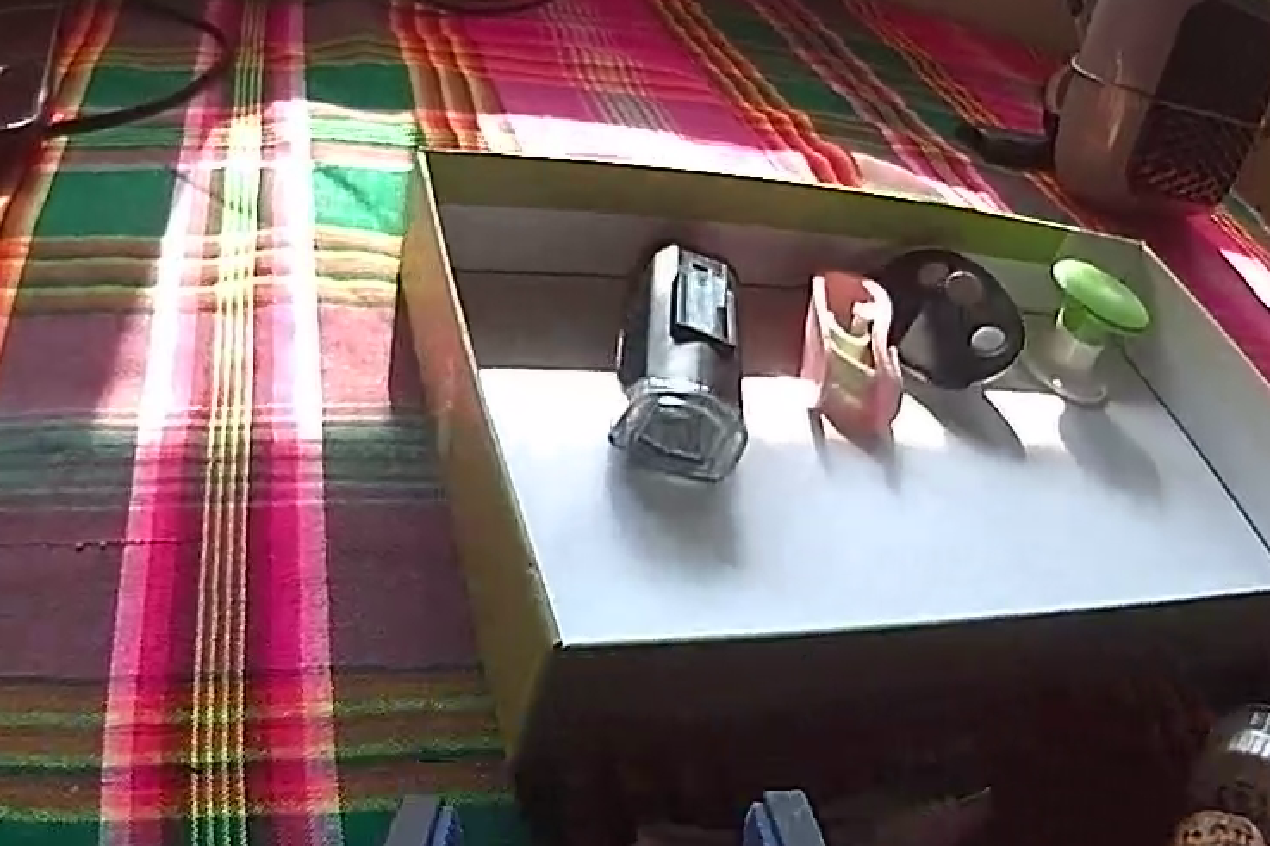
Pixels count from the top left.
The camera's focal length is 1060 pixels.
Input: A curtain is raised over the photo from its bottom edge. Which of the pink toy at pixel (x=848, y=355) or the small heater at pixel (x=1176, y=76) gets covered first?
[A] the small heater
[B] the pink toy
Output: [B] the pink toy
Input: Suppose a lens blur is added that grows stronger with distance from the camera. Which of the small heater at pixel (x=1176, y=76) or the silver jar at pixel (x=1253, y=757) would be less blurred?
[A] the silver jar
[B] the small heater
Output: [A] the silver jar
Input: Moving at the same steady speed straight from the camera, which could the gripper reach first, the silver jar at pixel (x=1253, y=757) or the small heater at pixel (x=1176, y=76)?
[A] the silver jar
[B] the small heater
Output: [A] the silver jar
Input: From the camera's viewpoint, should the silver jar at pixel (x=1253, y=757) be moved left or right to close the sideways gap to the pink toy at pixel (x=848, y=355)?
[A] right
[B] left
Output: [B] left
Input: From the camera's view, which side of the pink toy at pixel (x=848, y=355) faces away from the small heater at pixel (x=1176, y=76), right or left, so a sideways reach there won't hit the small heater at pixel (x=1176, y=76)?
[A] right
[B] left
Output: [B] left
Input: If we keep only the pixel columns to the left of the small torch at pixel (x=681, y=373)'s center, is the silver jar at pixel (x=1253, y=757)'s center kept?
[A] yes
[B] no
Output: [B] no
